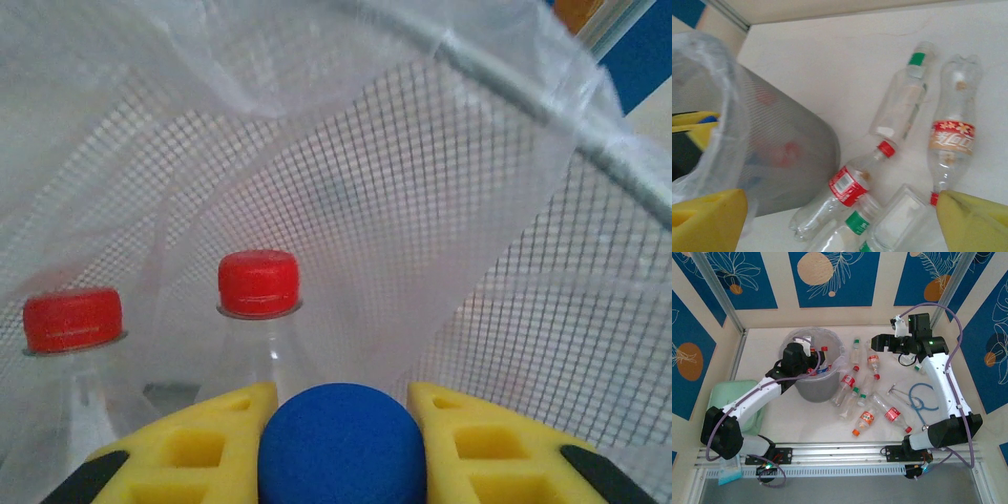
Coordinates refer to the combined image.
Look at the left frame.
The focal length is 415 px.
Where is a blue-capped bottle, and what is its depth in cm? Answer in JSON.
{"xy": [341, 457], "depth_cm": 5.8}
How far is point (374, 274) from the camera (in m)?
0.158
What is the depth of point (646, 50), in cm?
60.7
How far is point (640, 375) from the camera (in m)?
0.115
